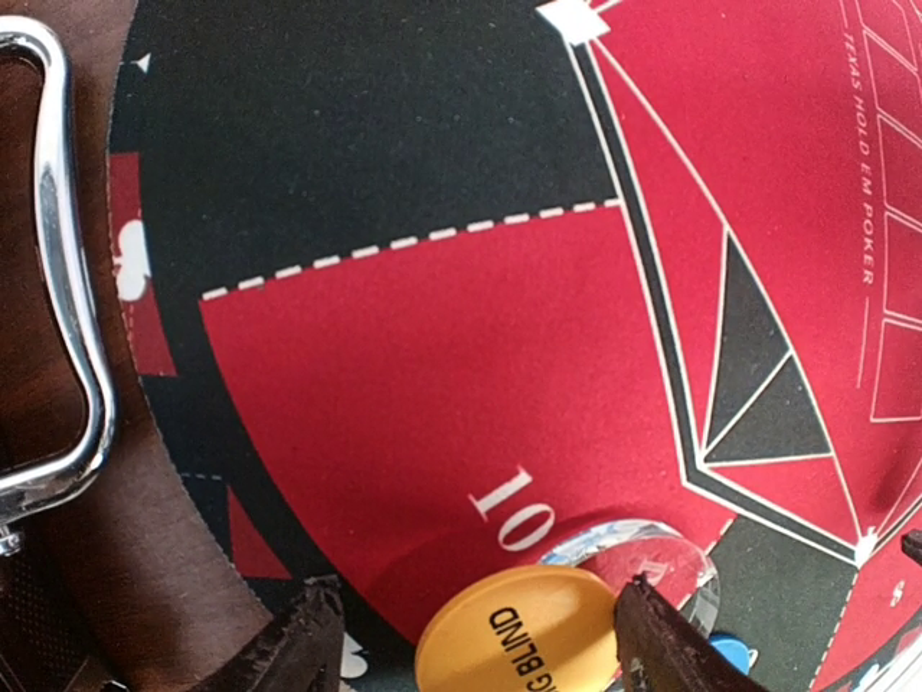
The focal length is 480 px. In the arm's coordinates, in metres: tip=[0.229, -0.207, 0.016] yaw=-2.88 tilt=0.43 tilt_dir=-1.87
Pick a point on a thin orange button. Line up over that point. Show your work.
Thin orange button: at (533, 627)
Where the gripper would land: (479, 609)
Error right in the picture ~ 0.011 m
Error up in the picture ~ -0.003 m
Picture right, in the arm's axes = (cos(yaw), sin(yaw)) = (cos(-2.88), sin(-2.88)) = (-0.966, -0.259)
Picture up, in the arm's axes = (-sin(yaw), cos(yaw)) = (0.259, -0.966)
Move = error right * picture right + error up * picture up = 0.011 * (-0.966, -0.259) + (-0.003) * (0.259, -0.966) = (-0.011, 0.000) m
New position = tip + move = (0.229, -0.207) + (-0.011, 0.000) = (0.218, -0.207) m
Distance to move = sqrt((-0.011)**2 + 0.000**2) = 0.011 m
Already lined up (within 0.02 m)? 0.011 < 0.02, so yes
